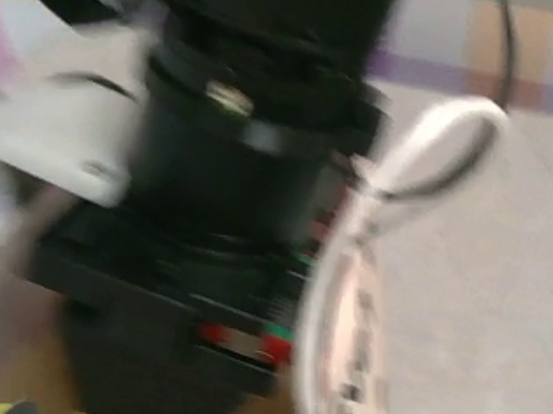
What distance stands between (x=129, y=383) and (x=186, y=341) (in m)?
0.041

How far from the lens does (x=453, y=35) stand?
0.749 metres

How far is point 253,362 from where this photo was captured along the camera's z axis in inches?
6.67

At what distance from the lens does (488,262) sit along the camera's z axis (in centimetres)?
55.1

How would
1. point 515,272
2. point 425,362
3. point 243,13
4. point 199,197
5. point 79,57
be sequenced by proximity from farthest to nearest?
point 79,57
point 515,272
point 425,362
point 199,197
point 243,13

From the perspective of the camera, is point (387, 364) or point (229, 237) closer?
point (229, 237)

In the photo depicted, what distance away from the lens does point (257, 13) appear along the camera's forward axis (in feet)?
0.490

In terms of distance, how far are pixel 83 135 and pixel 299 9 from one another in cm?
7.7

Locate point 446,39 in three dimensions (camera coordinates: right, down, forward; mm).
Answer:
(192, -189, 756)

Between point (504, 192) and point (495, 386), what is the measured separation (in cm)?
20.0

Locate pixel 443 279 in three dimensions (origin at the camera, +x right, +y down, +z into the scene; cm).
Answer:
(13.3, 5.8, 54.3)

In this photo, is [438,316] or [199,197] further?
[438,316]

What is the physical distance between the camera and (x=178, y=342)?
0.549 ft

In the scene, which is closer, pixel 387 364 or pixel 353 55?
pixel 353 55

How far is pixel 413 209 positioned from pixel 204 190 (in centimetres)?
45.0

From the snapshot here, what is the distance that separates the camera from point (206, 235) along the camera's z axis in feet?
0.583

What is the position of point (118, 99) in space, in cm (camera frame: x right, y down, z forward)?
(-4.8, -3.3, 21.4)

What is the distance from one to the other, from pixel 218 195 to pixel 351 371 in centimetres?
7.2

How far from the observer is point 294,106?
16.1cm

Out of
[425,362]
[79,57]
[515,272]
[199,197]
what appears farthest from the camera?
[79,57]

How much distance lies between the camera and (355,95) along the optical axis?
169mm

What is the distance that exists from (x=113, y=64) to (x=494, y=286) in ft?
1.628

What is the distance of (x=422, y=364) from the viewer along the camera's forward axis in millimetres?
491
